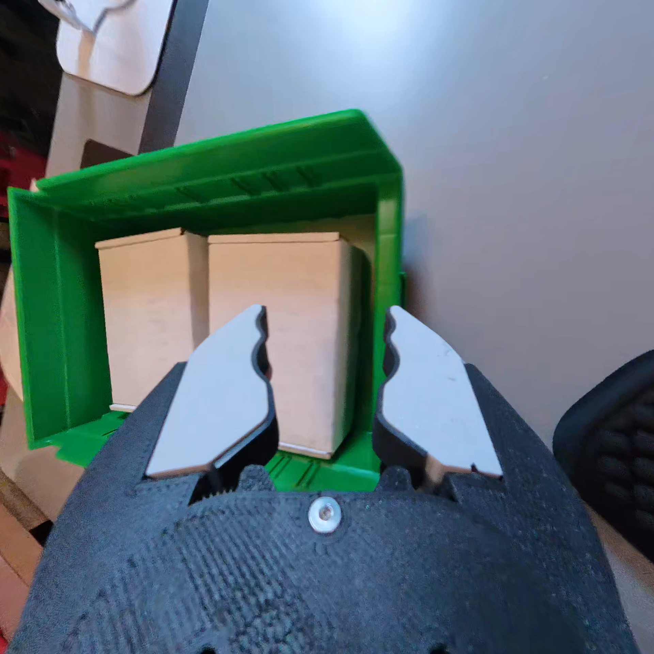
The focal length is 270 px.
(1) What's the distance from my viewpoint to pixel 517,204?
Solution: 191 mm.
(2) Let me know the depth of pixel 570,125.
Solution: 177 mm.
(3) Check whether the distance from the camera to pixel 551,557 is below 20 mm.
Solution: No.
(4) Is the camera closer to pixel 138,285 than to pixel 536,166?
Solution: No.
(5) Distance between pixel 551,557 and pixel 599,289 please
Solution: 202 mm.
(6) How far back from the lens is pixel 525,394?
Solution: 198 mm.
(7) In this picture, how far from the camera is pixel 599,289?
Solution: 179 mm.
